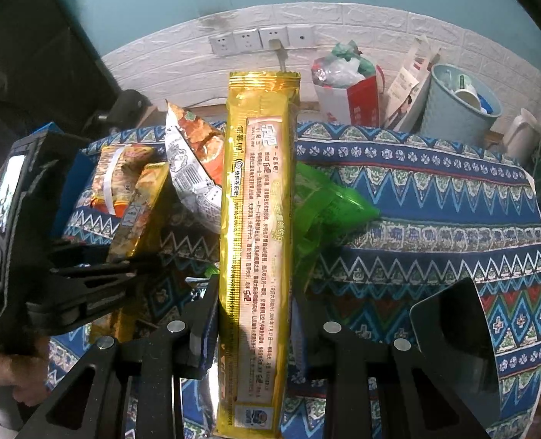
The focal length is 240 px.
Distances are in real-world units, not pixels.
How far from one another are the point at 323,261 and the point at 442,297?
4.60 inches

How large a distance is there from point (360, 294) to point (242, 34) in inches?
31.01

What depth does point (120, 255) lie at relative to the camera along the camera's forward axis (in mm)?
179

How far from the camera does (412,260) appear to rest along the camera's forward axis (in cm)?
18.3

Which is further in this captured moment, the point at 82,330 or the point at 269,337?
the point at 82,330

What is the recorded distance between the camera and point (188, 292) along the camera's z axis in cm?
20.4

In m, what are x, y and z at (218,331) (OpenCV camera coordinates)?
(-0.022, 0.049, 0.095)

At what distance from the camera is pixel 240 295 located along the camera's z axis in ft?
0.315

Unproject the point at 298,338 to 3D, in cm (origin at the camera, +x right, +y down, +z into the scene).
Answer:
(1.1, 4.4, 8.0)

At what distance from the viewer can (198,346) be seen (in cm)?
6.8

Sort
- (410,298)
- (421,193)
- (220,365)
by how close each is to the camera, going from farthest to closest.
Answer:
(421,193)
(410,298)
(220,365)

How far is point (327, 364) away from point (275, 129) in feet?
0.328

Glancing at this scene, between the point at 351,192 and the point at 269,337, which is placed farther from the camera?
the point at 351,192

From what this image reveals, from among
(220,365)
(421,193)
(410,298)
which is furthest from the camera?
(421,193)

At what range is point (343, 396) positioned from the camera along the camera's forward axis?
4.8 centimetres

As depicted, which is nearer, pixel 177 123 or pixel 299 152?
pixel 177 123

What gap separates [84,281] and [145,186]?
0.445ft

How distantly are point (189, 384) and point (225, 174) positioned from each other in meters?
0.179

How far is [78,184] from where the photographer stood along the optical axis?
27.5 cm

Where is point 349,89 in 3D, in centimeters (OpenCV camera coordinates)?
(19.3, -30.9, 48.4)

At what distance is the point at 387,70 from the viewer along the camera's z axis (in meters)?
0.590

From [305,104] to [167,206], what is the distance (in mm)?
752

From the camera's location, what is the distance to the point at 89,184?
0.881ft
